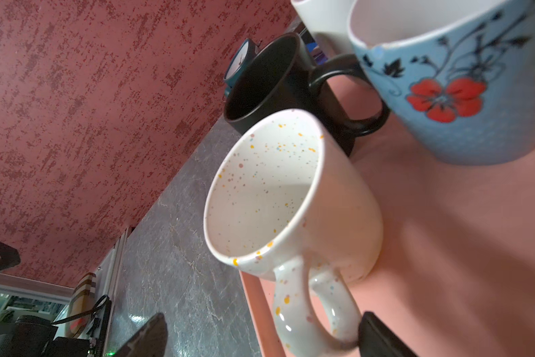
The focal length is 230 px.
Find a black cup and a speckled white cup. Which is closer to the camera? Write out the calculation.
Black cup: pixel (281, 82), depth ≈ 15.3 cm
Speckled white cup: pixel (308, 221), depth ≈ 9.7 cm
Depths: 9.7 < 15.3
Closer: speckled white cup
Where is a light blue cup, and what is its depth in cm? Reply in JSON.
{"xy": [471, 66], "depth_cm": 7.8}
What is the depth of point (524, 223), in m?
0.12
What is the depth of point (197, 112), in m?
0.55
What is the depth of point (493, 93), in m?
0.09
